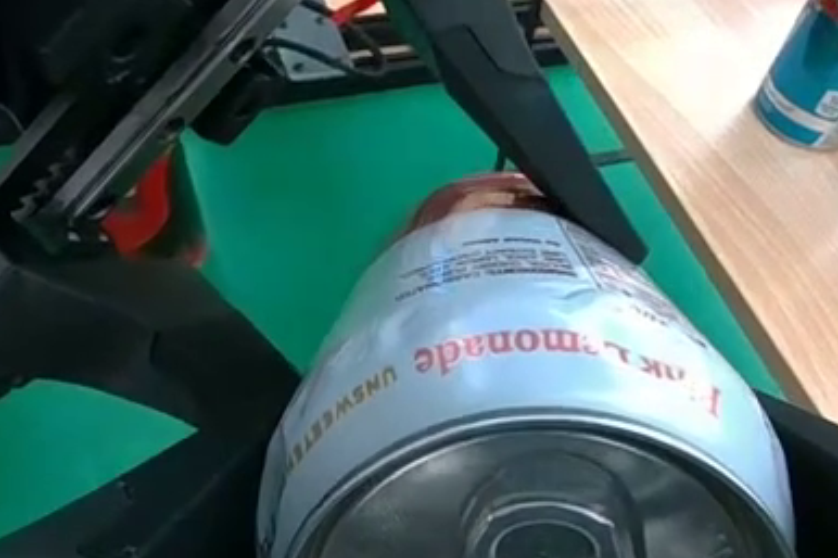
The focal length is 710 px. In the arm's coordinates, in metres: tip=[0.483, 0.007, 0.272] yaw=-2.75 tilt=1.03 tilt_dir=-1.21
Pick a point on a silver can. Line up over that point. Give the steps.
Silver can: at (528, 493)
Spot straight below the gripper: (526, 420)
Gap right in the picture ≈ -0.005 m
Gap up in the picture ≈ -0.026 m
Picture right, in the arm's axes = (cos(yaw), sin(yaw)) = (cos(-2.75), sin(-2.75)) = (-0.924, -0.382)
Picture up, in the arm's axes = (-sin(yaw), cos(yaw)) = (0.382, -0.924)
Move = gap right × picture right + gap up × picture up = -0.005 × (-0.924, -0.382) + (-0.026) × (0.382, -0.924) = (-0.005, 0.026) m
Goal = tip + move = (0.483, 0.007) + (-0.005, 0.026) = (0.478, 0.033) m
Length of the move = √((-0.005)² + 0.026²) = 0.026 m
Lined up before the move (within 0.02 m)? 0.026 ≥ 0.02, so no
